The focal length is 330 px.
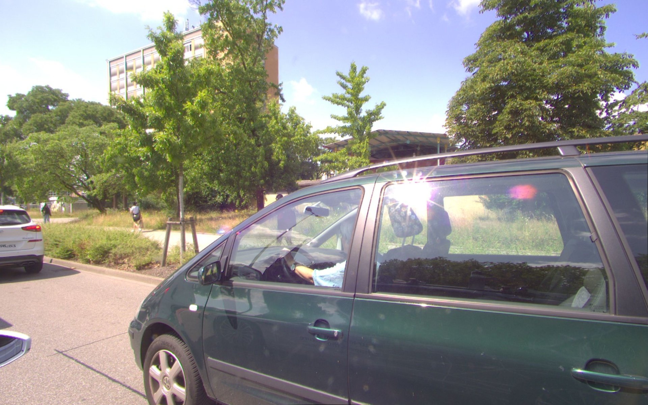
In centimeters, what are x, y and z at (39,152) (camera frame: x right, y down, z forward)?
(-2278, -436, 2654)

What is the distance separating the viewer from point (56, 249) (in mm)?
10099

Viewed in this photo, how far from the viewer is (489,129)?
13.6 metres

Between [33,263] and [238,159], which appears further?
[238,159]

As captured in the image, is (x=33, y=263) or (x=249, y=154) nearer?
(x=33, y=263)

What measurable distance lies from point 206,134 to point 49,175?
978 inches

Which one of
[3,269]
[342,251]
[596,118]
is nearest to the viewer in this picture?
[342,251]

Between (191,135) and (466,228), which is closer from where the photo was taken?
(466,228)

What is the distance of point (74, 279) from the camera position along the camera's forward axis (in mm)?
7400

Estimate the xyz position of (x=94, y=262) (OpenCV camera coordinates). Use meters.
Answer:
(-6.30, 1.41, 9.09)

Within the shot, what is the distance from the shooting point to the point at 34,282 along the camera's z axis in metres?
7.09

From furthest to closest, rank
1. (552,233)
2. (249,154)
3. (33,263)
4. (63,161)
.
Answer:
(63,161) → (249,154) → (33,263) → (552,233)

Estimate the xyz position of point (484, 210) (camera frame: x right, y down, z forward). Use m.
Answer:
(0.67, 0.01, 1.39)

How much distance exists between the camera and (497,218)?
1.36 m

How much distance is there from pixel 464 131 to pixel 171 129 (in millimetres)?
11273

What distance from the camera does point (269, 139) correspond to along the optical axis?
22.1 metres

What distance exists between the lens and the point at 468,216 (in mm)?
1344

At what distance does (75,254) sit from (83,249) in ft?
4.05

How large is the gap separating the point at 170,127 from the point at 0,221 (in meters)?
4.67

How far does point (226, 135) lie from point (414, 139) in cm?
4042

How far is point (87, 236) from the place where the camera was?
9.94m

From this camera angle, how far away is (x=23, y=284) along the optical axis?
6.82 m

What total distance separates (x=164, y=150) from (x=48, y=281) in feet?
12.0
